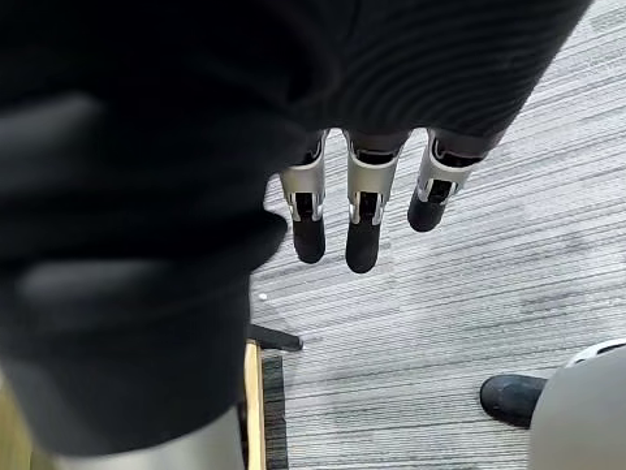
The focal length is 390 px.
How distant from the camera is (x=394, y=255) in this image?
65.2 cm

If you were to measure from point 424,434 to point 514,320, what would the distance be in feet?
0.687

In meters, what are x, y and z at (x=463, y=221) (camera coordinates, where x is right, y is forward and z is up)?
(0.239, 0.616, 0.021)

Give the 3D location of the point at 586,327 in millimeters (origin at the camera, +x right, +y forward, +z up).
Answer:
(361, 489, -121)

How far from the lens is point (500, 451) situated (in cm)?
48.6

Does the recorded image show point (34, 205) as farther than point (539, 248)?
No

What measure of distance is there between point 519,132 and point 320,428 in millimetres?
573

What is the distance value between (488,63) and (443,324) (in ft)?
1.851

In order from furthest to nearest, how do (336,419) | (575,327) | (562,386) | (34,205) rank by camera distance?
(336,419) > (575,327) > (562,386) > (34,205)

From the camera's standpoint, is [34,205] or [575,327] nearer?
[34,205]

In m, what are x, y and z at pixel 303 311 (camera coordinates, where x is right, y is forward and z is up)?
(-0.017, 0.700, -0.139)

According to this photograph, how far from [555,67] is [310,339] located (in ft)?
1.950

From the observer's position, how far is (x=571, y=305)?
0.506 m

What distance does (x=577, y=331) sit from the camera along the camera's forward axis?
493 millimetres

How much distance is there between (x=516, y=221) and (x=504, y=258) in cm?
5.9

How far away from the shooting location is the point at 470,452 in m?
0.502

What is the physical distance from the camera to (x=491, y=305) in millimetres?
555

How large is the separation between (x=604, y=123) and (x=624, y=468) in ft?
1.973

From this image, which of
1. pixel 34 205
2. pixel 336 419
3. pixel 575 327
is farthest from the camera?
pixel 336 419

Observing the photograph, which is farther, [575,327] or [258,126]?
[575,327]

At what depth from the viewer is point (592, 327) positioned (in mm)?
486

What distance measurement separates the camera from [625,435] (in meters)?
0.126

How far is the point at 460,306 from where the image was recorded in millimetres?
575
